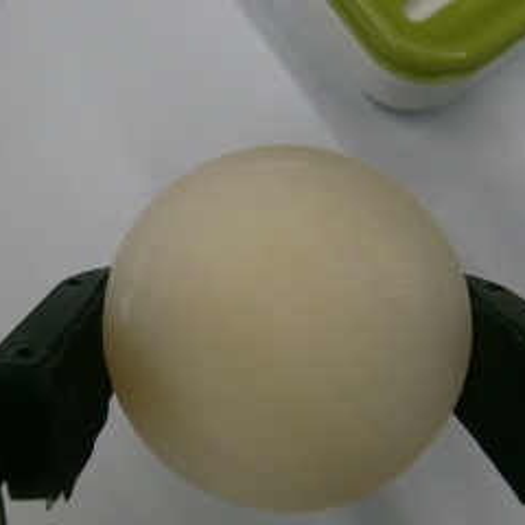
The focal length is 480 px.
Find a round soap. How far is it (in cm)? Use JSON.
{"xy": [289, 313], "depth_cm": 7.5}
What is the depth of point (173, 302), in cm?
7.7
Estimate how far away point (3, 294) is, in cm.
16.2
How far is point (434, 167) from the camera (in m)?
0.153
